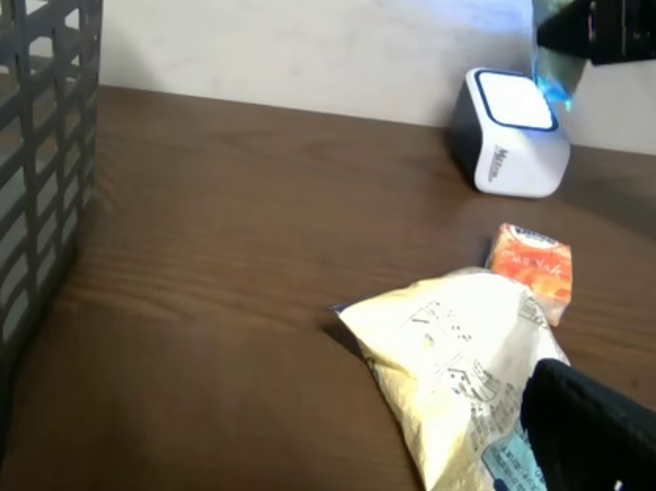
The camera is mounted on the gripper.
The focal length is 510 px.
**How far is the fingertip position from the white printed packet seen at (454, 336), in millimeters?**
The Euclidean distance from the gripper fingertips to the white printed packet seen at (454, 336) is 197 millimetres.

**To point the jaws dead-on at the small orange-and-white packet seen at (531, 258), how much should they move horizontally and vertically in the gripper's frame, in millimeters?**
Aligning the claw with the small orange-and-white packet seen at (531, 258) in the gripper's own frame takes 175 millimetres to the right and 109 millimetres down.

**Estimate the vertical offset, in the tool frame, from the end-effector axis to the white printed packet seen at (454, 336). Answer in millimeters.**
The up/down move of the end effector in its own frame that lines it up with the white printed packet seen at (454, 336) is 103 millimetres down.

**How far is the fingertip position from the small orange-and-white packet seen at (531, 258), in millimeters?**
The Euclidean distance from the gripper fingertips to the small orange-and-white packet seen at (531, 258) is 305 millimetres.

